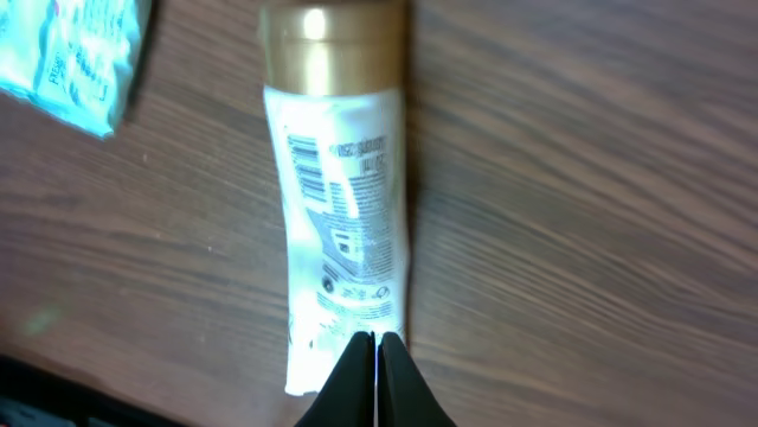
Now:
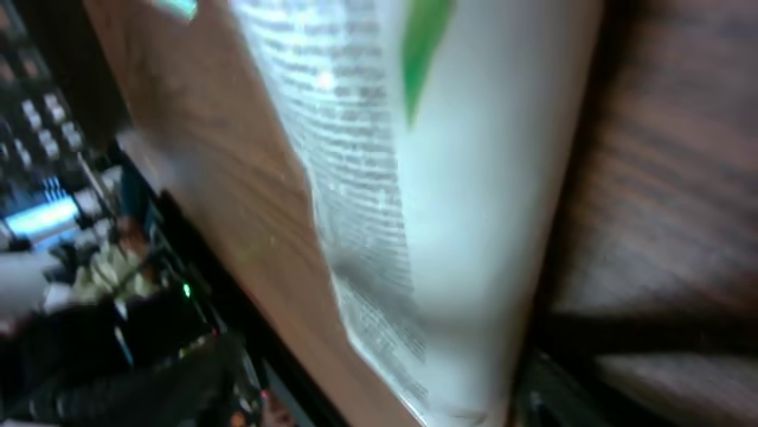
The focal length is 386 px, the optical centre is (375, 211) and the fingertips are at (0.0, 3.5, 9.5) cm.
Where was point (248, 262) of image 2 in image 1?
[57, 326]
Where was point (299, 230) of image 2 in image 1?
[176, 274]
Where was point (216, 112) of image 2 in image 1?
[60, 190]
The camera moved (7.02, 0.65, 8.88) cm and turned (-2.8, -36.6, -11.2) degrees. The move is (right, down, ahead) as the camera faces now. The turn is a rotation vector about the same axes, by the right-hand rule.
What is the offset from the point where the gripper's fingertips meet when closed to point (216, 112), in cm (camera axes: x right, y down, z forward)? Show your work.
Same point in image 1: (60, 190)
Lens distortion: small
With the camera's turn undone = (60, 190) rotated by (2.8, 36.6, 11.2) degrees = (364, 151)
Shift in x = 364 - 216 = 148 px
Pixels from centre = 364 - 375 = -11 px
Depth = (focal length · move right - pixels from centre · move ahead) / shift = (386 · 7.02 - (-11) · 8.88) / 148 = (2709.72 - (-97.68)) / 148 = 2807.4 / 148 = 19.0 cm
Right of the camera = (x - centre x) · depth / focal length = (216 - 375) · 19.0 / 386 = -7.8 cm
Down from the camera = (y - centre y) · depth / focal length = (112 - 211) · 19.0 / 386 = -4.9 cm
Offset = (right, down, depth) - fingertips = (-7.8, -4.9, 19.0) - (0.0, 3.5, 9.5) = (-7.8, -8.4, 9.5) cm
Between the fingers? no
